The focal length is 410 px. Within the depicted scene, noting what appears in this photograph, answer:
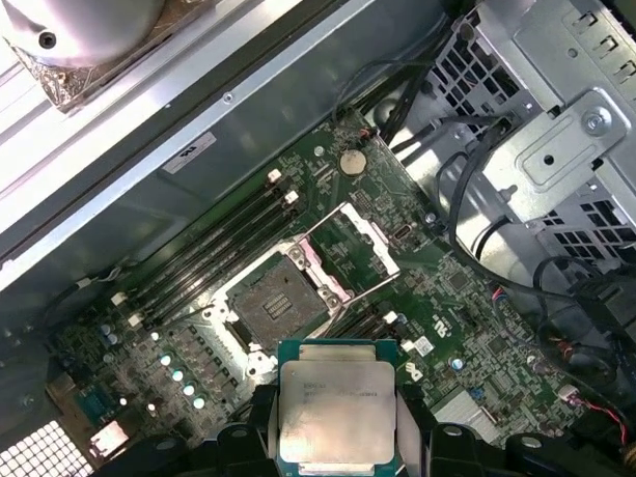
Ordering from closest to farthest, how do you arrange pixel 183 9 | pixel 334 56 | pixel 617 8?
pixel 334 56 < pixel 617 8 < pixel 183 9

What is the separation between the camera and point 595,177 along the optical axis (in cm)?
24.5

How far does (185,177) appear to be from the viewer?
235 millimetres

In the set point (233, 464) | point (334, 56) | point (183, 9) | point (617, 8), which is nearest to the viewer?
point (233, 464)

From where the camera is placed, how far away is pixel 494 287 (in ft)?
1.038

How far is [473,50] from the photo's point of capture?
0.262 metres

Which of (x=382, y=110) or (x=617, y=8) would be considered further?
(x=382, y=110)

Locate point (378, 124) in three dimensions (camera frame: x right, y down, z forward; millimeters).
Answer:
(49, -93, 339)

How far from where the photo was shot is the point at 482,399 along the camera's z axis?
12.47 inches

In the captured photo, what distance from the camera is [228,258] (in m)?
0.317

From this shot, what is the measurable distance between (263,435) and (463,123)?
29.1 centimetres

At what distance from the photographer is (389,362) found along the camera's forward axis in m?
0.170

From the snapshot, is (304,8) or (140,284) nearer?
(304,8)

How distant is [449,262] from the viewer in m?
0.321

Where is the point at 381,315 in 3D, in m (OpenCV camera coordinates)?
(0.047, 0.058, 0.308)

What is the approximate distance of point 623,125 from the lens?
242mm

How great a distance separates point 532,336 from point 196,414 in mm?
267

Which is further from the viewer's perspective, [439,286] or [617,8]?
[439,286]

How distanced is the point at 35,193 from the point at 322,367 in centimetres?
31.0

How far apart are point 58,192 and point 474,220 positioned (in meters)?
0.288

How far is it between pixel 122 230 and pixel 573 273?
338 mm

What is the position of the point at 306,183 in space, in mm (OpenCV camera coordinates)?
(-9, -43, 321)

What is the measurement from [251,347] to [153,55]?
0.256 m
